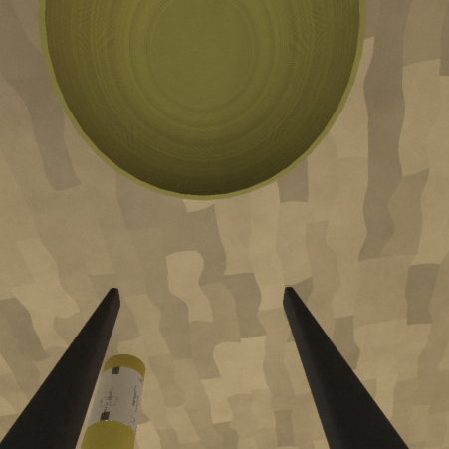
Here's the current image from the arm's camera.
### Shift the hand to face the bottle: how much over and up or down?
7.4 cm left and 16.7 cm down

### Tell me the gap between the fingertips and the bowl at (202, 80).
14.0 cm

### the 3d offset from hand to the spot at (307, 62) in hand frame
6.2 cm right, 9.1 cm up and 9.7 cm forward

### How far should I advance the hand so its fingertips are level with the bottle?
5.1 cm

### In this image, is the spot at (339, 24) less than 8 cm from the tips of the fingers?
no

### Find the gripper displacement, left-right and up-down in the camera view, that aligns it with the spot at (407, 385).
22.7 cm right and 23.0 cm down

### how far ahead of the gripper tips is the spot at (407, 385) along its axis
11.8 cm

